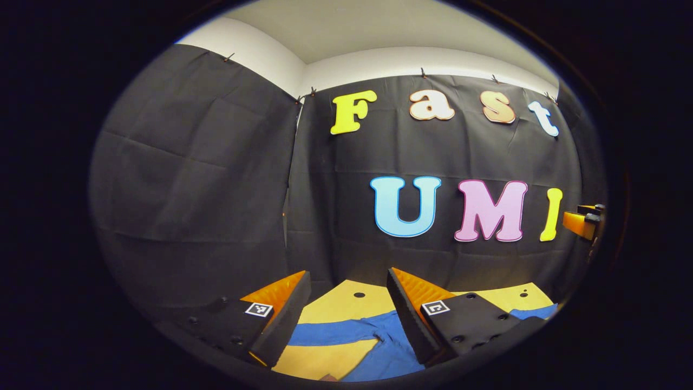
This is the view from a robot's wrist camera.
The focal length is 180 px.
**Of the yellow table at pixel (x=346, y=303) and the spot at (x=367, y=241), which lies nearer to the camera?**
the yellow table at pixel (x=346, y=303)

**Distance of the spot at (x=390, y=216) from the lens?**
~75.9 cm

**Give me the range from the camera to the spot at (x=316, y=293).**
~90.9 cm

